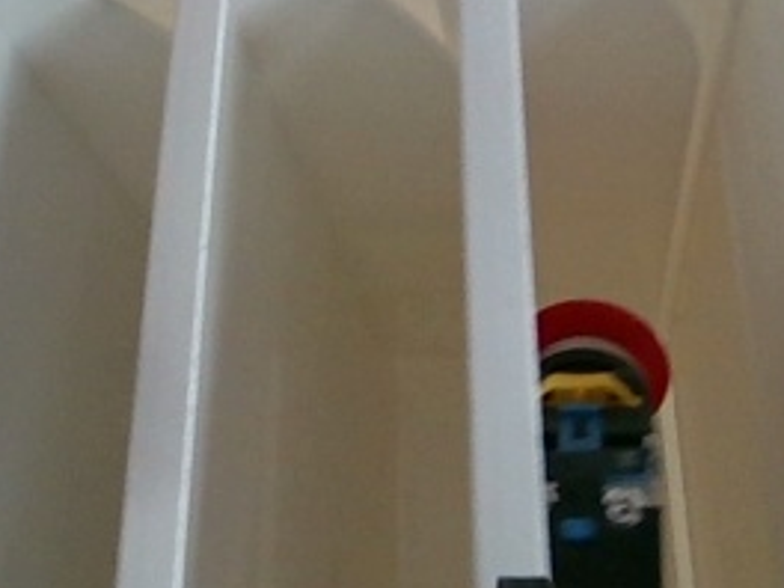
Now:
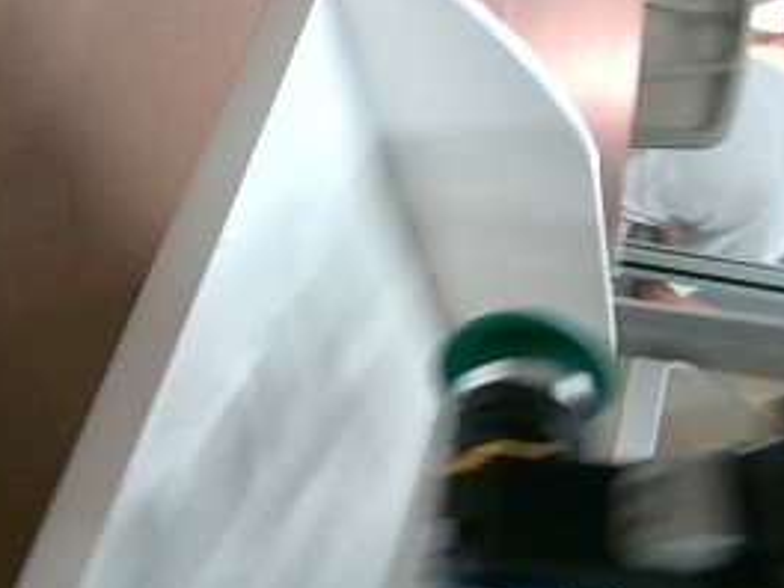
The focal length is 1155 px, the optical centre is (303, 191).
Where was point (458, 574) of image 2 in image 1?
moved
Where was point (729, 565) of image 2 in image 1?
moved
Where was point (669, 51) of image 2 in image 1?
out of view
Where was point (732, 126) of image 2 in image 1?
out of view
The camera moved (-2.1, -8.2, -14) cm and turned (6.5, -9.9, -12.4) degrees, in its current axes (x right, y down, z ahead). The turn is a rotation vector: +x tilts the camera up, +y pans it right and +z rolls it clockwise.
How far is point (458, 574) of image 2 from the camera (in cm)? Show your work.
In image 1: it moved, so can't triangulate
Estimated depth ≈ 23.6 cm
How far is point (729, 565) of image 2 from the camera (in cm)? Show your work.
In image 1: it moved, so can't triangulate
Estimated depth ≈ 21.3 cm
